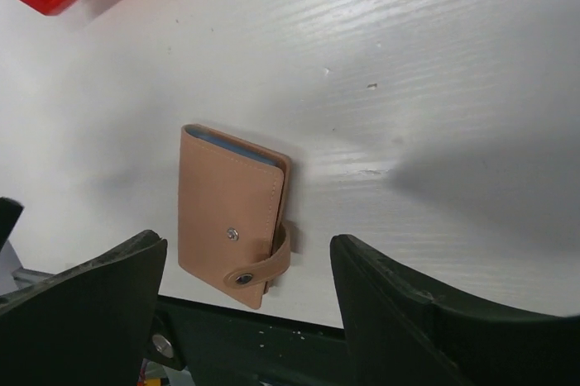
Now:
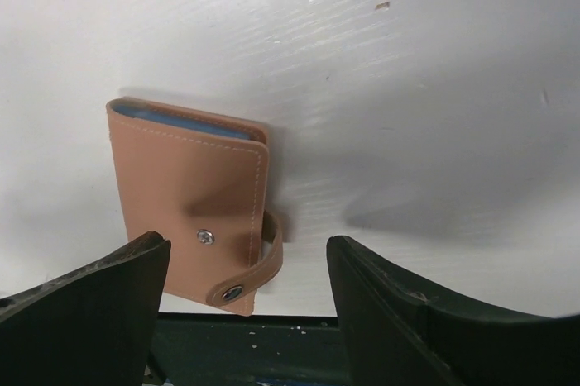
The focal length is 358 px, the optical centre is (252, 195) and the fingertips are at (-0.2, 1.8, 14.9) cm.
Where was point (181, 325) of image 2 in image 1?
[204, 315]
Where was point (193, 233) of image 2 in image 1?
[223, 229]
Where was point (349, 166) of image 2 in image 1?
[346, 197]
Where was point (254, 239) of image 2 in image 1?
[267, 241]
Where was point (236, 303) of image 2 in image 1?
[246, 290]
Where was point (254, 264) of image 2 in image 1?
[264, 259]
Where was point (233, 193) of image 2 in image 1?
[256, 204]
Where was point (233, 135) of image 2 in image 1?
[263, 160]
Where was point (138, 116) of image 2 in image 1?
[201, 138]
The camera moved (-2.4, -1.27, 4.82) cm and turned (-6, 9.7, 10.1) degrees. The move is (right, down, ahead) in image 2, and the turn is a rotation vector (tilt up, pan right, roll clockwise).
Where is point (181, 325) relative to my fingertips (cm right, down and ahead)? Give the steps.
Same point in image 1: (204, 315)
Lens distortion: small
With the camera's turn undone = (204, 315) rotated by (6, -9.7, -10.1) degrees = (162, 290)
Parallax in y = 290 - 325 = -35 px
Pixels from centre = 290 - 195 = 95 px
Depth = (focal length * move down - pixels from centre * move ahead) / parallax = (358 * (-1.27) - 95 * 4.82) / (-35) = (-454.66 - 457.9) / (-35) = -912.56 / (-35) = 26.1 cm
Right of the camera = (x - centre x) * depth / focal length = (181 - 252) * 26.1 / 358 = -5.2 cm
Down from the camera = (y - centre y) * depth / focal length = (325 - 195) * 26.1 / 358 = 9.5 cm
Offset = (right, down, depth) - fingertips = (-5.2, 9.5, 26.1) - (-0.2, 1.8, 14.9) = (-5.0, 7.7, 11.2) cm
Between the fingers? no
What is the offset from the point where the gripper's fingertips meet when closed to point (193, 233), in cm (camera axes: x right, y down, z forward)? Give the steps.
Same point in image 1: (223, 229)
Lens distortion: small
With the camera's turn undone = (223, 229) rotated by (6, -9.7, -10.1) degrees = (164, 202)
Parallax in y = 202 - 233 = -31 px
Pixels from centre = 202 - 195 = 7 px
Depth = (focal length * move down - pixels from centre * move ahead) / parallax = (358 * (-1.27) - 7 * 4.82) / (-31) = (-454.66 - 33.74) / (-31) = -488.4 / (-31) = 15.8 cm
Right of the camera = (x - centre x) * depth / focal length = (193 - 252) * 15.8 / 358 = -2.6 cm
Down from the camera = (y - centre y) * depth / focal length = (233 - 195) * 15.8 / 358 = 1.7 cm
Offset = (right, down, depth) - fingertips = (-2.6, 1.7, 15.8) - (-0.2, 1.8, 14.9) = (-2.4, -0.1, 0.9) cm
Between the fingers? maybe
